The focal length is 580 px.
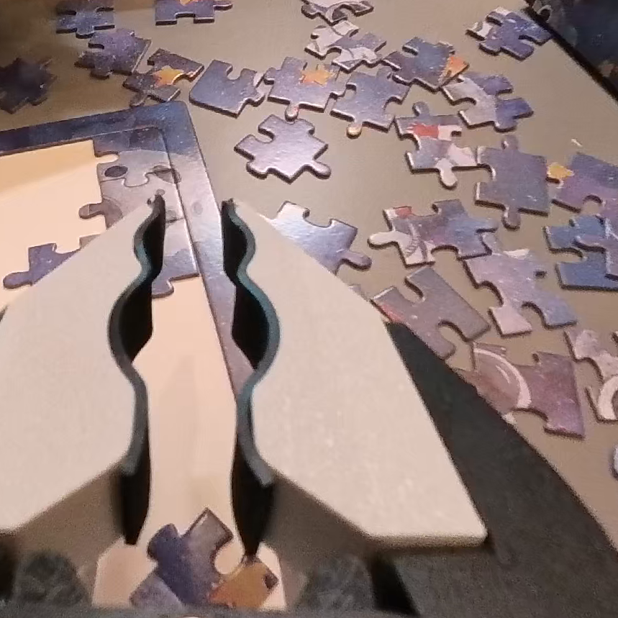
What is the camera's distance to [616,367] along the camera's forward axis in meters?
0.22

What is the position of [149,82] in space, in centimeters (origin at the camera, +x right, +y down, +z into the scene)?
(-7.8, -10.9, 26.1)

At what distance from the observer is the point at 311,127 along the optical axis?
0.26m

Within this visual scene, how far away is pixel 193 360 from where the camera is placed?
7.74 inches

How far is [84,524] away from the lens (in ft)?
0.22

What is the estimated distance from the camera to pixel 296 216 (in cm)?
23.2

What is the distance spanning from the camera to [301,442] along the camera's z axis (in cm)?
7.7

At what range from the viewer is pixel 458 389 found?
0.09 meters

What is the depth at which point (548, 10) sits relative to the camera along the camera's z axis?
0.30 meters

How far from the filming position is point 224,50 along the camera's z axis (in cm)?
27.8

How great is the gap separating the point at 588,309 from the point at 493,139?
0.277ft

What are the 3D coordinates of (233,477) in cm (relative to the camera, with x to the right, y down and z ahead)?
(-1.2, 2.4, 8.4)

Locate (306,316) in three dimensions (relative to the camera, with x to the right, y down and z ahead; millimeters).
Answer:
(-1, 1, 97)
